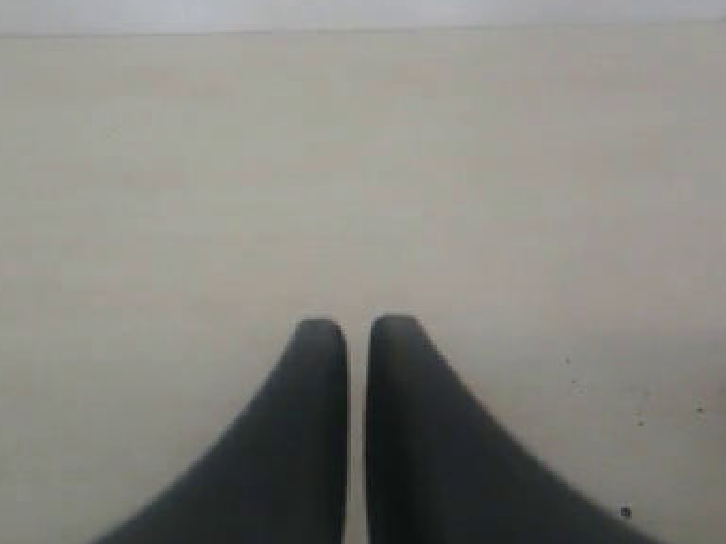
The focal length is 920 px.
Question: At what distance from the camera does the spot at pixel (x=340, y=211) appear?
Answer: Approximately 45.5 cm

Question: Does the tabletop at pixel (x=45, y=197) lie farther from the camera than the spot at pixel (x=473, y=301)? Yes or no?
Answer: Yes

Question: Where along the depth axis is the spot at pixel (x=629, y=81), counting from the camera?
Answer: Approximately 57.1 cm

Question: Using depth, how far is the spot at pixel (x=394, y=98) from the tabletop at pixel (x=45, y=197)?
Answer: Approximately 21.1 cm

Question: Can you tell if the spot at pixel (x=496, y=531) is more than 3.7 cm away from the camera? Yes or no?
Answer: Yes

